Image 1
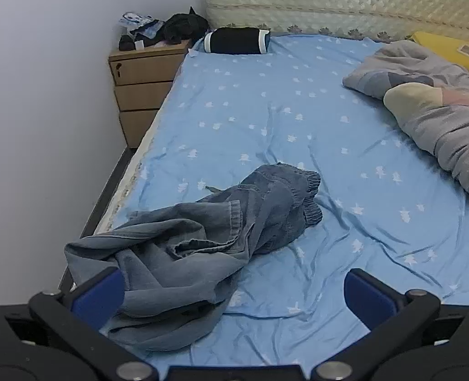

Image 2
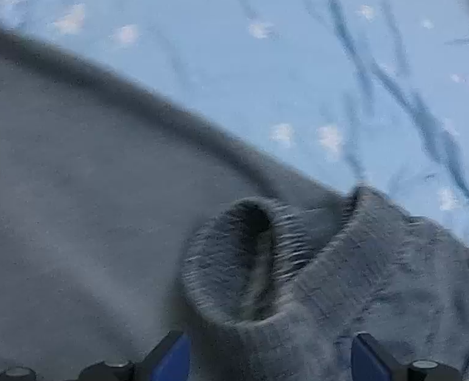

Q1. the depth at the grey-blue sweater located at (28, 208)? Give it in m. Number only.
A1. 0.256

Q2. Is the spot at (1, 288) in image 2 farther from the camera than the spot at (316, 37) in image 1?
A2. No

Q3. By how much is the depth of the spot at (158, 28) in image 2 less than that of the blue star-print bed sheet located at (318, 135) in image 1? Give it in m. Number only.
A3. 0.532

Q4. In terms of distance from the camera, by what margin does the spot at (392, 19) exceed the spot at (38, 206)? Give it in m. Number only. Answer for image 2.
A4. 0.306

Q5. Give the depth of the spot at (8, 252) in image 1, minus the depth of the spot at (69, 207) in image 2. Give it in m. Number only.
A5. 0.633

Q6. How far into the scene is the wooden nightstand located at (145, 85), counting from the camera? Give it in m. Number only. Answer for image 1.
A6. 1.554

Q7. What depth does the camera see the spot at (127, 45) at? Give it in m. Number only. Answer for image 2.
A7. 0.371

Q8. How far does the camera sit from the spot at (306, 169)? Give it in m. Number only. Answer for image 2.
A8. 0.385

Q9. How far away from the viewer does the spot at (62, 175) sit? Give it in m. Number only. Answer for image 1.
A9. 1.204

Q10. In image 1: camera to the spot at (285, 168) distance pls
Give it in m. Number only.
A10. 0.673

